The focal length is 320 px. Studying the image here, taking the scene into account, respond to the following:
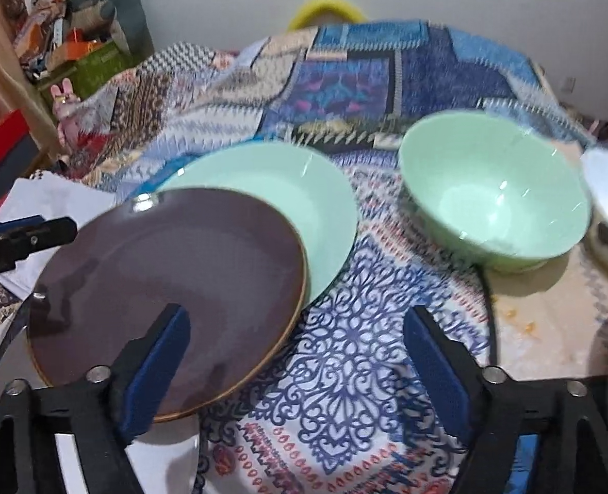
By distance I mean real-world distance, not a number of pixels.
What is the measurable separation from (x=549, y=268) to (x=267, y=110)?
0.45m

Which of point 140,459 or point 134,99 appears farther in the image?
point 134,99

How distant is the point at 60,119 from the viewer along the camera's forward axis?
27.42 inches

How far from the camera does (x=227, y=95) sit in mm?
522

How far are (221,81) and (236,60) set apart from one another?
6.00 inches

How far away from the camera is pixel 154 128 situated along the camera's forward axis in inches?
29.30

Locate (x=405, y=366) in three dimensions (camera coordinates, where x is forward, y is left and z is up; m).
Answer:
(0.154, -0.053, -0.063)

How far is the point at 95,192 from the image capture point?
0.51 meters

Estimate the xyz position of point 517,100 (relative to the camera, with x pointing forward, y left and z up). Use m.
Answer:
(0.365, -0.327, 0.215)

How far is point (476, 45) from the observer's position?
49.9 cm

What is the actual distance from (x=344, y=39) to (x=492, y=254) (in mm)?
637

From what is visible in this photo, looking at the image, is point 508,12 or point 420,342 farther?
point 508,12

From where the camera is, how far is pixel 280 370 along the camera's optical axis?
16.5 centimetres

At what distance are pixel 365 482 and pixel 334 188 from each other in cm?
19.9

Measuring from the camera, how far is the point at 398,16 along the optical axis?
1085 millimetres

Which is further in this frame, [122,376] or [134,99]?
[134,99]

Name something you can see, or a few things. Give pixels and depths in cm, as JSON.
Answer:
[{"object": "mint green bowl", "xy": [494, 196], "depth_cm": 22.6}, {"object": "purple-brown plate", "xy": [169, 279], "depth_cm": 20.3}, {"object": "white plate", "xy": [159, 470], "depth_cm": 13.3}, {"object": "mint green plate", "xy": [283, 191], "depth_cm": 26.4}, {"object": "patterned blue cloth", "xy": [355, 377], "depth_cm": 15.6}]

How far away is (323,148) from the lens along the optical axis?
28.2 cm
